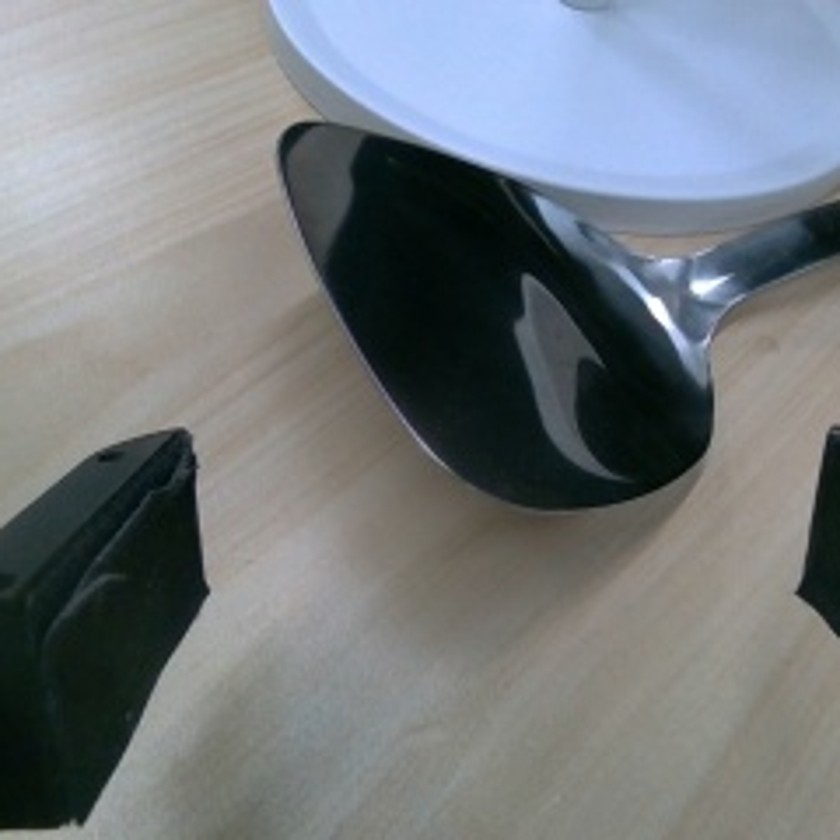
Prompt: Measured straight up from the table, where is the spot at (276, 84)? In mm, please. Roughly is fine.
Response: 0

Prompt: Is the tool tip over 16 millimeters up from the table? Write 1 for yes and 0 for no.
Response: 1

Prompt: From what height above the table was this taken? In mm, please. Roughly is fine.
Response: 136

